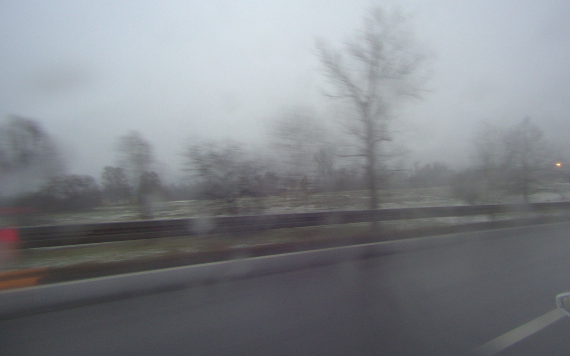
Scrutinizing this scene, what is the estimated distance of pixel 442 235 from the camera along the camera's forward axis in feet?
26.2

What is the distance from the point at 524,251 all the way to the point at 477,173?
15900 mm

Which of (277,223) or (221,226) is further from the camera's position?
(277,223)

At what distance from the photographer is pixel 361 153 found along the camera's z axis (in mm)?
29115

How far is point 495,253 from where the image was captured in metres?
5.93

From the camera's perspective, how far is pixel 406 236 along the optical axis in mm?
7635

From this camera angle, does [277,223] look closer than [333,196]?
Yes

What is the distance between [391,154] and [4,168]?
93.6 feet

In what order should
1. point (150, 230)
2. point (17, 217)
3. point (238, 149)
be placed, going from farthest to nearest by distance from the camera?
point (238, 149) > point (150, 230) > point (17, 217)

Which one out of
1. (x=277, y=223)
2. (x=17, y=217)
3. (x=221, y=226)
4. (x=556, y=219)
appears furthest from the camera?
(x=556, y=219)

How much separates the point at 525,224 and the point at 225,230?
34.3 ft

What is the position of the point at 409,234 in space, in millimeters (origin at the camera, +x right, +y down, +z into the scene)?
(3296, 1412, 7880)

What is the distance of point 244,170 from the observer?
107 feet

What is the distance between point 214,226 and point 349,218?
338cm

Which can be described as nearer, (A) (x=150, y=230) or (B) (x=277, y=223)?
(A) (x=150, y=230)

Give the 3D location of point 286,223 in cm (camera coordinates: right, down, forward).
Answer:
(-3, 90, 636)

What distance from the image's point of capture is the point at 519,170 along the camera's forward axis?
19.0 metres

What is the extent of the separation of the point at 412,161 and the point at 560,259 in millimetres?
23786

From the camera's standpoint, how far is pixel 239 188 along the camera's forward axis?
35.3 metres

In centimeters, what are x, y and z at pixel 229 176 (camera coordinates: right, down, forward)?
(-637, -40, 3218)

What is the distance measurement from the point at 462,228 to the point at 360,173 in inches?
836

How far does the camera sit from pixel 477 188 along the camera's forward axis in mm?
19751

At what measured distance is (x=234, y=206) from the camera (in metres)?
33.9
